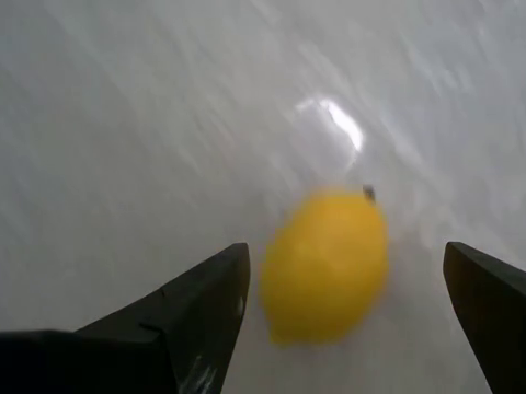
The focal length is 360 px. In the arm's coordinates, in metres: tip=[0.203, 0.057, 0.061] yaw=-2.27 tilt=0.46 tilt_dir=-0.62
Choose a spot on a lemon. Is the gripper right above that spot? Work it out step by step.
Lemon: at (323, 264)
Where the gripper would land: (344, 253)
Offset right in the image ≈ -0.009 m
Offset up in the image ≈ -0.005 m
Image right, in the arm's axes = (cos(yaw), sin(yaw)) = (cos(-2.27), sin(-2.27)) = (-0.644, -0.765)
Image up, in the arm's axes = (-sin(yaw), cos(yaw)) = (0.765, -0.644)
Move = offset right · image right + offset up · image up = -0.009 · (-0.644, -0.765) + (-0.005) · (0.765, -0.644) = (0.002, 0.010) m
Target = tip + move = (0.203, 0.057) + (0.002, 0.010) = (0.205, 0.067) m
Distance to move = √(0.002² + 0.010²) = 0.010 m
Lined up (within 0.02 m)? 0.010 < 0.02, so yes
